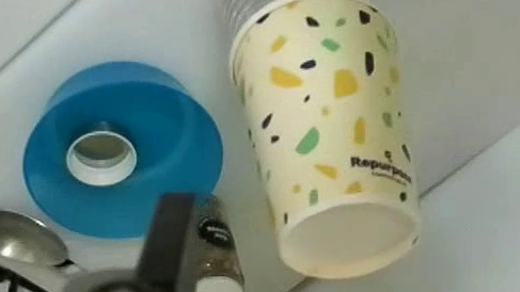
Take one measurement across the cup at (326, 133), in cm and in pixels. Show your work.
Real span ≈ 6.9 cm
Edges: (252, 143), (405, 123)
Apparent span = √((405 − 252)² + (143 − 123)²) = 154 px
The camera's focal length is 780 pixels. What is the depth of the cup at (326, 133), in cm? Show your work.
Depth = focal length × real span ÷ apparent span = 780 × 6.9 ÷ 154 = 34.9 cm
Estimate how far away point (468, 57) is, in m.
0.561
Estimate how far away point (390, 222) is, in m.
0.322
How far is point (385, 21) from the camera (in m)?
0.381
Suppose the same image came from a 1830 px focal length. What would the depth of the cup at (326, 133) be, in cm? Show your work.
Depth = focal length × real span ÷ apparent span = 1830 × 6.9 ÷ 154 = 82.0 cm
